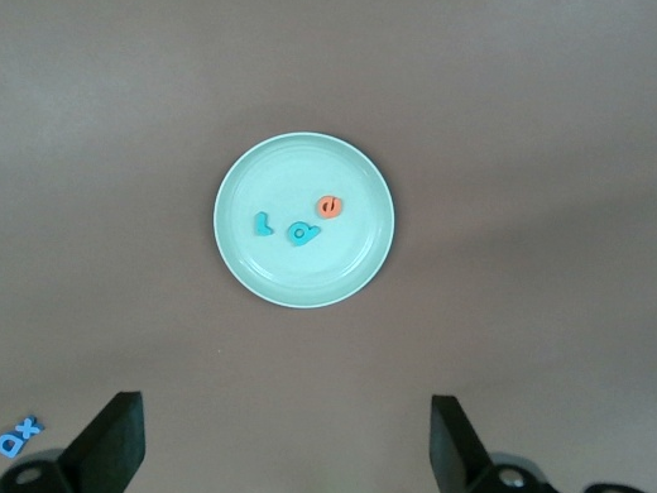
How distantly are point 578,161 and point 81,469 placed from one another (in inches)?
22.73

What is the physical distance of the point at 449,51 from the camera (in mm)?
518

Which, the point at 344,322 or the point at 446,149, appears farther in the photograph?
the point at 344,322

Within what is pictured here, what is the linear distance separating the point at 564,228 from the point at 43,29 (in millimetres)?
618

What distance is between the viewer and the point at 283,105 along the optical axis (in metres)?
0.528

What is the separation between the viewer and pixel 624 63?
0.527m

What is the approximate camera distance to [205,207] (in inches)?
21.88

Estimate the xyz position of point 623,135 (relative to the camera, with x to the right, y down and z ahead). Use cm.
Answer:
(33.5, -12.6, 54.9)

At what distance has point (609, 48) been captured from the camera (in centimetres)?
52.2

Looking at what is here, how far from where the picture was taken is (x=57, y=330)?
590 millimetres

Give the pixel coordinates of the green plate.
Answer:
(302, 164)

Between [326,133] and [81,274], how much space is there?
1.087 feet

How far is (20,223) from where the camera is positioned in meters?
0.553

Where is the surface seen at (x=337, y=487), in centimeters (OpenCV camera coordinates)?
(1.3, 32.2, 66.4)

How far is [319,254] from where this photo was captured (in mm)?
572

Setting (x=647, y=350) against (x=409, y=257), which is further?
(x=647, y=350)

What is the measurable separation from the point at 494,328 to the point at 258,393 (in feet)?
1.003

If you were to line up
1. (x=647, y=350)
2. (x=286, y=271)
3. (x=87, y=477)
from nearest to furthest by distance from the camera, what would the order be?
(x=87, y=477), (x=286, y=271), (x=647, y=350)
